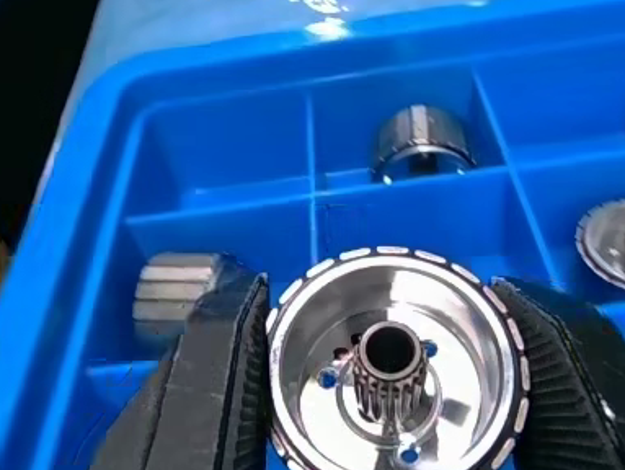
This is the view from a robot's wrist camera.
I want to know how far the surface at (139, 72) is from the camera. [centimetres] 19.9 centimetres
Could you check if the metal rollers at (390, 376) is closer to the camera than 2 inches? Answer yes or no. no
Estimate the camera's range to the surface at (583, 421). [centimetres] 6.9 centimetres
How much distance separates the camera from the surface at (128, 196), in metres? 0.183 metres
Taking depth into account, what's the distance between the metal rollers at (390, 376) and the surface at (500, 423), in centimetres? 1.5 centimetres
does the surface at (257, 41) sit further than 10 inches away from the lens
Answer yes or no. no
